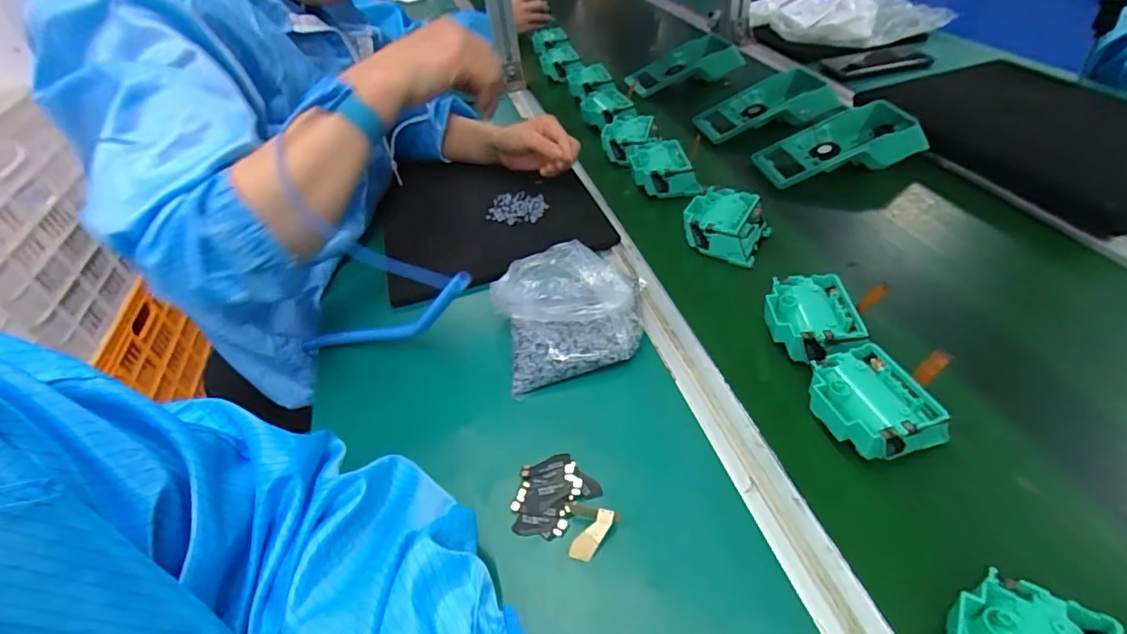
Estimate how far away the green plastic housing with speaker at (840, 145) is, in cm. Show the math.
Endpoints: (765, 176), (917, 119)
Physical size ≈ 20.7 cm
Size in the image = √((917 − 765)² + (176 − 119)²) = 162 px
Focal length ≈ 530 px
Depth = focal length × physical size ÷ size in the image = 530 × 20.7 ÷ 162 = 67.7 cm
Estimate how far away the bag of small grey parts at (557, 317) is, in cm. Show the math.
Endpoints: (510, 328), (639, 285)
Physical size ≈ 12.3 cm
Size in the image = √((639 − 510)² + (328 − 285)²) = 136 px
Depth = focal length × physical size ÷ size in the image = 530 × 12.3 ÷ 136 = 47.9 cm
